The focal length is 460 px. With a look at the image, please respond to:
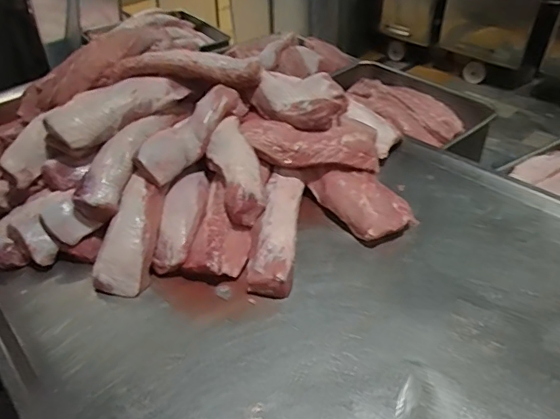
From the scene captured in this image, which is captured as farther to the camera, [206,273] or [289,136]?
[289,136]

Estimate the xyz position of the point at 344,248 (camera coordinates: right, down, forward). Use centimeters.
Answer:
(14.3, 8.6, 103.5)

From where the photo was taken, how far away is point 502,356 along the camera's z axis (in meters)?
0.81

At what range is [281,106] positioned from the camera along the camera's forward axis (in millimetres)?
1175

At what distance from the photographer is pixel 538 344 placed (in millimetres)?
822

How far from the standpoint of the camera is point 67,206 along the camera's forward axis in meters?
1.00

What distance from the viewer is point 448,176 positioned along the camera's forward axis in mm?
1205

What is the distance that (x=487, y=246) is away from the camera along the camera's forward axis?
1011mm

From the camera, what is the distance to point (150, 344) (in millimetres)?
832

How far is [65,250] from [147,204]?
20.4cm

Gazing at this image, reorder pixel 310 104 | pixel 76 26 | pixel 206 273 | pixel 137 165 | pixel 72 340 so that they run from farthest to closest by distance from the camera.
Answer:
pixel 76 26
pixel 310 104
pixel 137 165
pixel 206 273
pixel 72 340

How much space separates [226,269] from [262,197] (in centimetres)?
18.7

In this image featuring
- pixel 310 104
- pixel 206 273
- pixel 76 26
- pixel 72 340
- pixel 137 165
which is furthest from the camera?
pixel 76 26

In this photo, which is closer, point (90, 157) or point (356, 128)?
point (90, 157)

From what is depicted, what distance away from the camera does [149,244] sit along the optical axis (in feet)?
3.11

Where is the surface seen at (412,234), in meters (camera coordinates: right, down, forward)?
(0.299, 0.056, 1.057)

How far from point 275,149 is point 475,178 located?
51.2cm

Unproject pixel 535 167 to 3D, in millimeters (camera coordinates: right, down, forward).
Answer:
(797, -132, 1475)

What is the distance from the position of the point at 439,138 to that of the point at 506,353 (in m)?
0.96

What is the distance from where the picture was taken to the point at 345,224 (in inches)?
42.42

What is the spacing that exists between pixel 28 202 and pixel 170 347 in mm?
497

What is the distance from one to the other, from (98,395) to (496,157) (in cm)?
254.9

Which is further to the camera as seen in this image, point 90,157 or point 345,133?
point 345,133
